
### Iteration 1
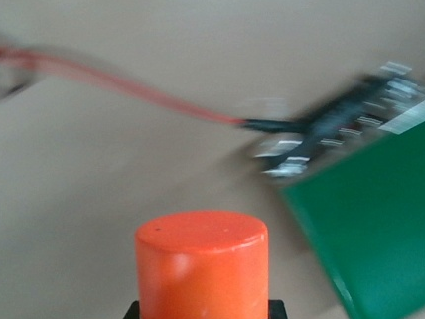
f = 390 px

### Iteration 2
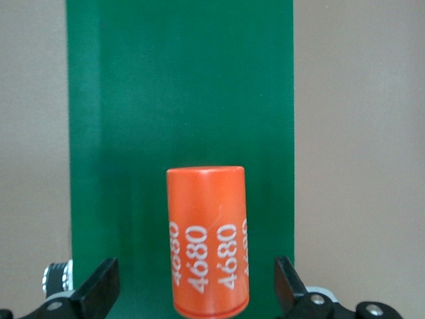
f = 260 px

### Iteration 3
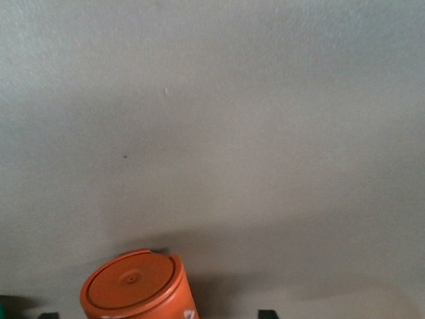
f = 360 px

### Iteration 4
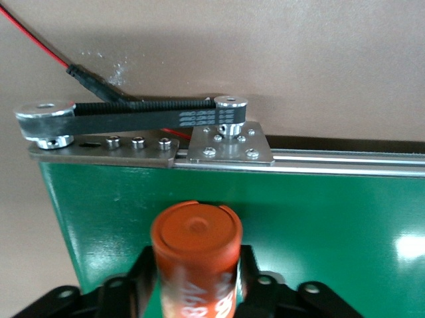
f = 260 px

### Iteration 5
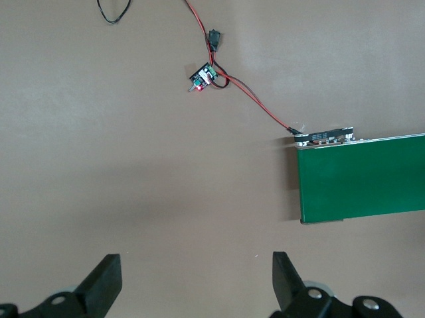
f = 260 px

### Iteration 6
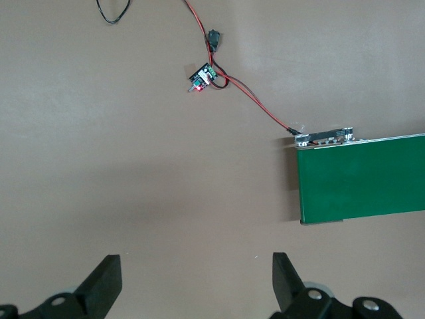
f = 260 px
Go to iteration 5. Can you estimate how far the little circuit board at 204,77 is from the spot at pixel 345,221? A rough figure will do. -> 44 centimeters
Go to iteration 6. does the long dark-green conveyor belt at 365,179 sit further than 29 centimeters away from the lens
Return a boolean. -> true
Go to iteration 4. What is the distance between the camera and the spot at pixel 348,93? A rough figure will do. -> 19 centimeters
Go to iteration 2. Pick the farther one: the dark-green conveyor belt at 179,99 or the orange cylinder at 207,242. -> the dark-green conveyor belt
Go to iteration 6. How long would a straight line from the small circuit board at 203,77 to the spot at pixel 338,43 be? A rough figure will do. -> 28 centimeters
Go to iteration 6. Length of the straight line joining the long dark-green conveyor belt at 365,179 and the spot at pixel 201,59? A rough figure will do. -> 40 centimeters
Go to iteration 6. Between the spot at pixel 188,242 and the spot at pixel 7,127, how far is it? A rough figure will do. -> 47 centimeters
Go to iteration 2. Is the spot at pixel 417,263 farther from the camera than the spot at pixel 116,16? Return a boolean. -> true
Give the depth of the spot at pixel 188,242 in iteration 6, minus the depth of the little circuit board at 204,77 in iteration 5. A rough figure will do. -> 8 centimeters
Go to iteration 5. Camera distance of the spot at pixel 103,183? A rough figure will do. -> 57 centimeters
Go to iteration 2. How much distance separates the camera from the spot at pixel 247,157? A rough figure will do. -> 18 centimeters
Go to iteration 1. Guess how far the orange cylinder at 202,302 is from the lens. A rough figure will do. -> 11 centimeters
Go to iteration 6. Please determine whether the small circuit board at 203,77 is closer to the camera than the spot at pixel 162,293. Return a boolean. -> true
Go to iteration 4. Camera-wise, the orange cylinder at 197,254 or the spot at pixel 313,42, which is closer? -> the orange cylinder at 197,254
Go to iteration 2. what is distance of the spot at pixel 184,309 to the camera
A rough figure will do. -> 12 centimeters
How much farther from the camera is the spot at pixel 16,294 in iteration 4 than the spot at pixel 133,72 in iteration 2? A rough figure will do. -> 13 centimeters
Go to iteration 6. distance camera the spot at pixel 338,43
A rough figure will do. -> 51 centimeters
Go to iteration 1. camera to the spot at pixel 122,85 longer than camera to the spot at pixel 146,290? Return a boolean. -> true
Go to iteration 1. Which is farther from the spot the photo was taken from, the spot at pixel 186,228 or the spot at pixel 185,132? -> the spot at pixel 185,132
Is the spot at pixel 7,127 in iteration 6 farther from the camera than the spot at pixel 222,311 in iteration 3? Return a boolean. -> true
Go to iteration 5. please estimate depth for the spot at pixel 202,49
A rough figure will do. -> 52 centimeters
